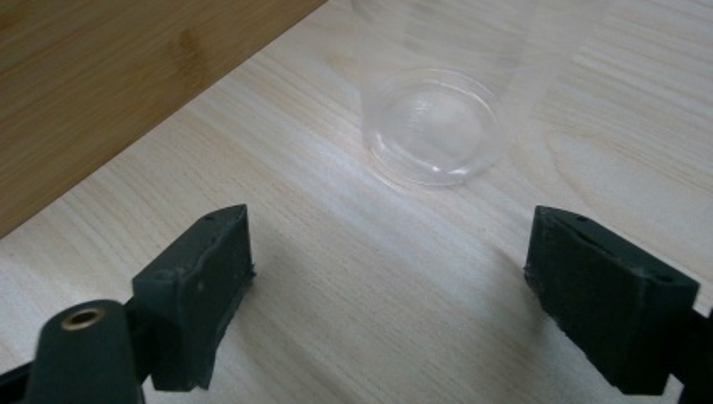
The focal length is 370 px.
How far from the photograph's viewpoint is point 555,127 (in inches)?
5.08

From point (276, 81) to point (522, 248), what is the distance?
0.105 meters

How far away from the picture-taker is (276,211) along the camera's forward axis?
0.114 metres

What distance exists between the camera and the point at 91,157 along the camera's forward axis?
11.8 cm

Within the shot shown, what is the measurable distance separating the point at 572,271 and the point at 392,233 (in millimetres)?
49

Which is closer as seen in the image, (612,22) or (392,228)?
(392,228)

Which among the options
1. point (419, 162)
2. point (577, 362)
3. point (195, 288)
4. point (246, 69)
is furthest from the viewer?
point (246, 69)

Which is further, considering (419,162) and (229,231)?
(419,162)

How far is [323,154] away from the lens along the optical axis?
124mm

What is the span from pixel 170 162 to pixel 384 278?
0.081 metres

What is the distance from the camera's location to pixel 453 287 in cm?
10.1

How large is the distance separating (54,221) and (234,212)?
0.072 m

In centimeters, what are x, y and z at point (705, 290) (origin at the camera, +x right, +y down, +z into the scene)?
(9.7, 2.5, 10.1)

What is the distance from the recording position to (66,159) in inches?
4.39

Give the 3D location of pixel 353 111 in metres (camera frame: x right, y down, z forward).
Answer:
(-0.001, -0.033, 0.133)

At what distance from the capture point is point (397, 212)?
0.371 ft

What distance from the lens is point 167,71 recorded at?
0.402ft
